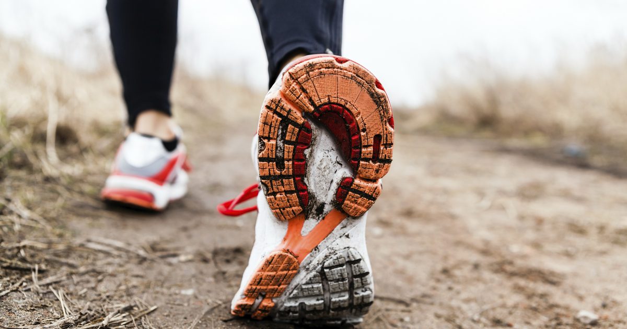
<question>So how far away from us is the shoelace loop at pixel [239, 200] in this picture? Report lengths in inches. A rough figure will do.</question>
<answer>around 16 inches</answer>
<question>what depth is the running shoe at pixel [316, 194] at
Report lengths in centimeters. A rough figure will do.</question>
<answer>around 34 centimeters</answer>
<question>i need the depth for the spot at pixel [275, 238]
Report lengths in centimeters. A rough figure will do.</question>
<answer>around 34 centimeters</answer>
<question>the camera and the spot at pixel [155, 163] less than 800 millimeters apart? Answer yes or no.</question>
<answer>yes</answer>
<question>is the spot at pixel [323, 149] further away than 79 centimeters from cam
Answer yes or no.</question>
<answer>no</answer>
